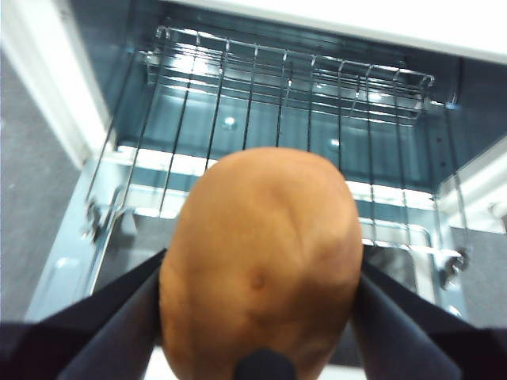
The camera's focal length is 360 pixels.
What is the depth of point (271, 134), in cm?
33.1
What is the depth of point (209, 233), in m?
0.088
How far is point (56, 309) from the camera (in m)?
0.255
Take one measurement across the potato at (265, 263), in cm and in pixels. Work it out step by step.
True size: about 5.6 cm
Endpoints: (162, 263), (361, 263)
Apparent size = 361 - 162 = 199 px
